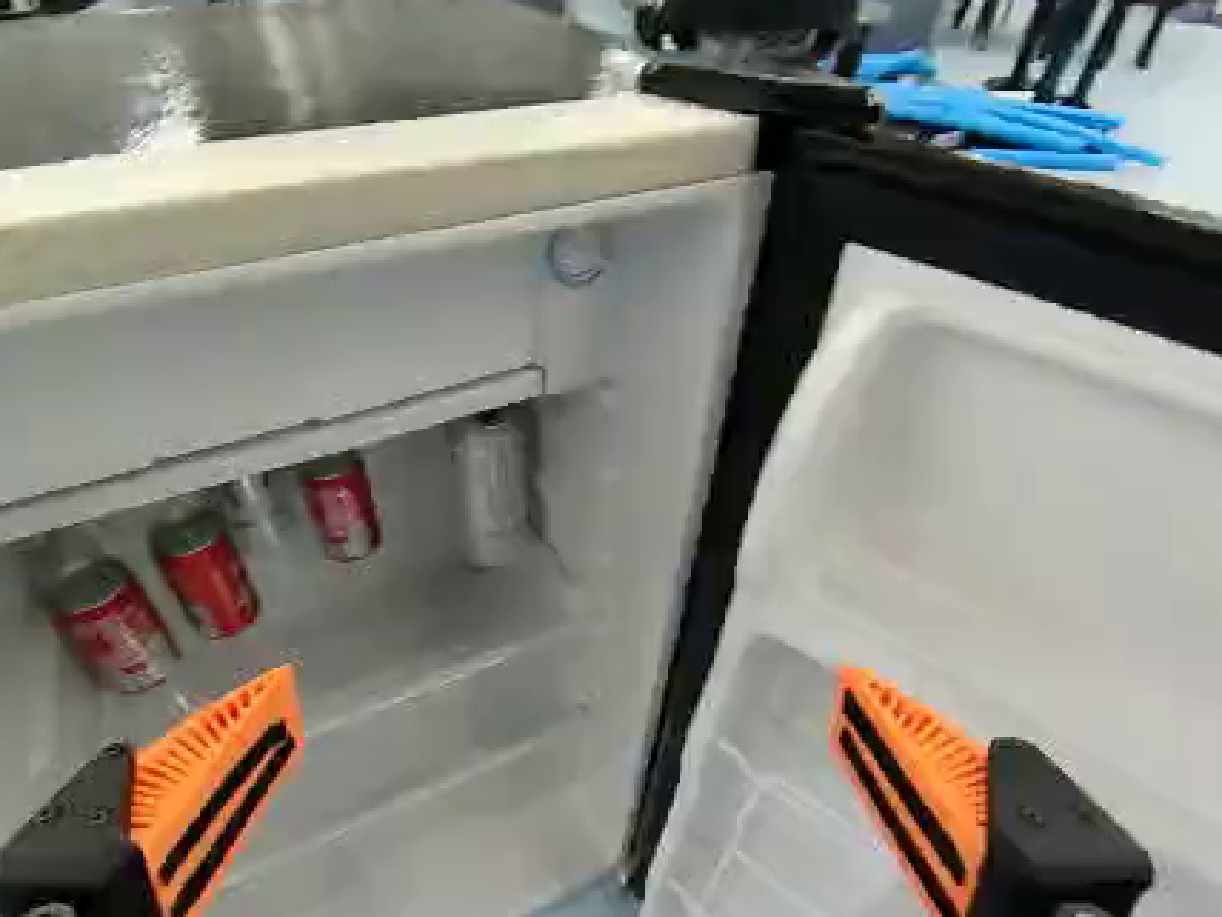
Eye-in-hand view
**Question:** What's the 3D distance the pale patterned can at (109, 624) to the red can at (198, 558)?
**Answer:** About 73 mm

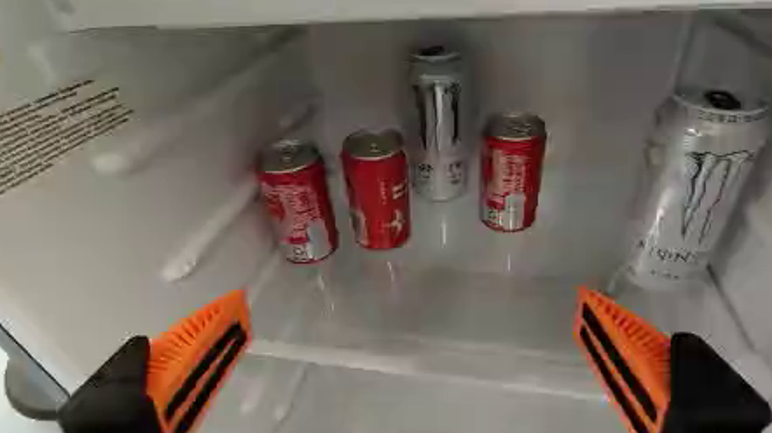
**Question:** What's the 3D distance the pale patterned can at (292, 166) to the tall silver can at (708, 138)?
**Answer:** About 291 mm

